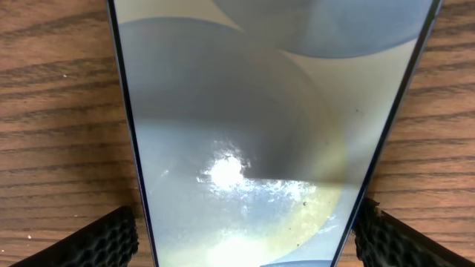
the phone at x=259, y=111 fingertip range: 4.7 centimetres.
